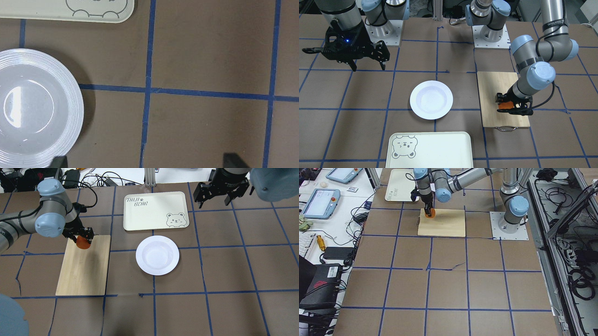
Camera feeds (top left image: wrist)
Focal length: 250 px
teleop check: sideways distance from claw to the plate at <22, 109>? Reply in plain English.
From here, 20.7 cm to the left.
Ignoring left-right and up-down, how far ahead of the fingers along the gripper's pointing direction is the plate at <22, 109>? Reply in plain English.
The plate at <22, 109> is 31.5 cm ahead.
